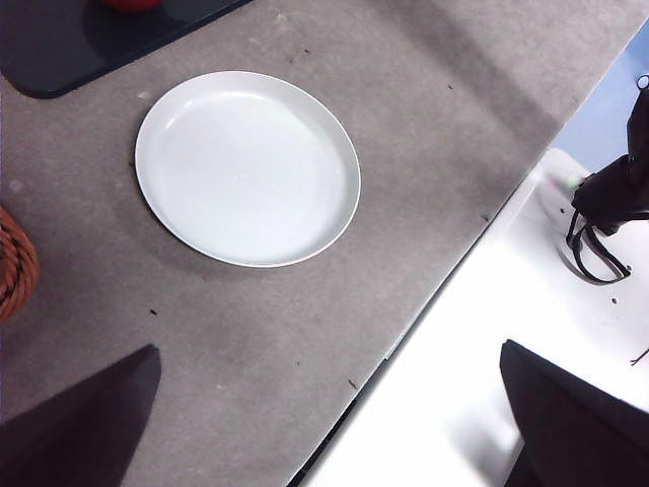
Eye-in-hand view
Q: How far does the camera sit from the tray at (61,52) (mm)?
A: 386
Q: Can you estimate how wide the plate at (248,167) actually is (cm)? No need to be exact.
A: 19
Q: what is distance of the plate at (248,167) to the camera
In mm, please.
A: 401
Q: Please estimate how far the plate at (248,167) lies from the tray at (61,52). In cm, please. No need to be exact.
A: 18
